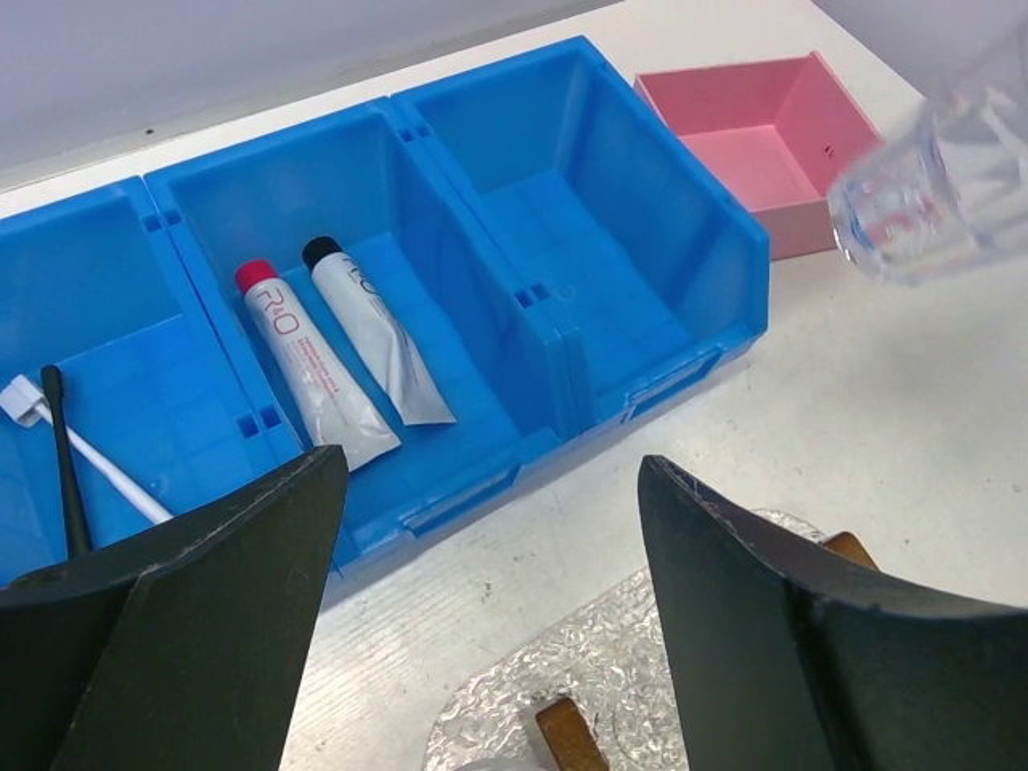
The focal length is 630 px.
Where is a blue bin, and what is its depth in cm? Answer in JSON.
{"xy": [640, 256], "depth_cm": 47.6}
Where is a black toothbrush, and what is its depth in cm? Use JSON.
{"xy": [76, 529], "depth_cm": 34.9}
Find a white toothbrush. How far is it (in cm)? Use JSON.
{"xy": [23, 402], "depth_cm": 37.5}
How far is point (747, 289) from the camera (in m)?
0.394
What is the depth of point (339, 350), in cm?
42.6
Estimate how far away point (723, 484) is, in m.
0.422
